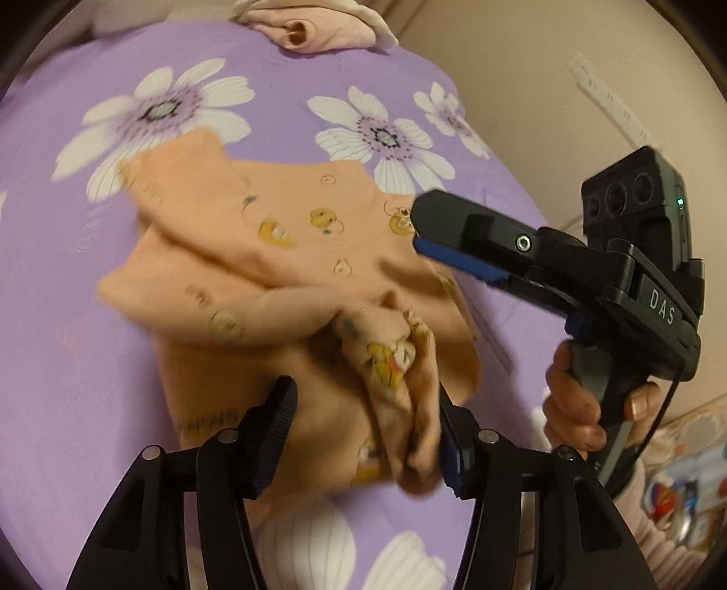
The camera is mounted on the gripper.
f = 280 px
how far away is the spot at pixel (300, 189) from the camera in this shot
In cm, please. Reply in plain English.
In this image, the depth of the spot at pixel (300, 189) is roughly 21 cm.
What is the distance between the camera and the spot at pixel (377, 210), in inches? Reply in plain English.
The z-distance from the camera to the spot at pixel (377, 210) is 9 in.
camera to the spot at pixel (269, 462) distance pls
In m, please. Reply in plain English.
The spot at pixel (269, 462) is at a depth of 0.08 m.
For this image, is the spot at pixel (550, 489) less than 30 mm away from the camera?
No
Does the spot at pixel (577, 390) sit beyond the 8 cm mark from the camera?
Yes
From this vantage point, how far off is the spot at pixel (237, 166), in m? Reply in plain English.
Along the camera's viewing axis, the spot at pixel (237, 166) is 0.18 m out.
